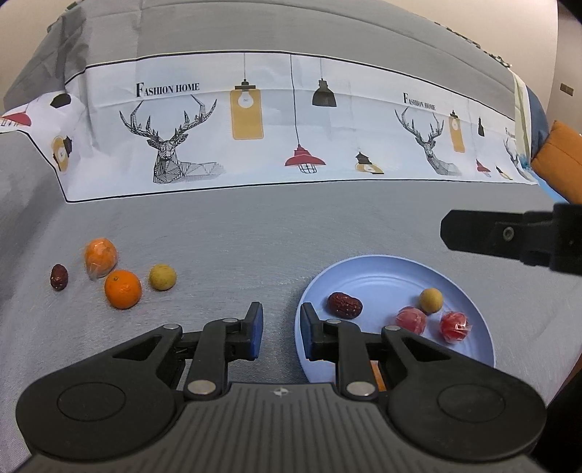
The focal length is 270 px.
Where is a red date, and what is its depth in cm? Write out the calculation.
Position in the image: (344, 305)
Endpoints: (326, 299), (360, 313)
Apparent size = √((360 - 326)² + (313 - 299)²) = 37 px
Physical size ≈ 3.4 cm
Distance from the camera = focal length · physical size / apparent size = 270 · 3.4 / 37 = 24.8 cm
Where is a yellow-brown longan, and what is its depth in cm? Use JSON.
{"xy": [431, 301], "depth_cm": 23.7}
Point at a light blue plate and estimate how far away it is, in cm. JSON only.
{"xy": [385, 276], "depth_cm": 27.6}
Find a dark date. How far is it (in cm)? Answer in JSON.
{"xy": [58, 277], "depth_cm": 21.6}
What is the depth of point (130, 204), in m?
0.35
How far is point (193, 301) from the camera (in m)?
0.24
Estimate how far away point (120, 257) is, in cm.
27.3
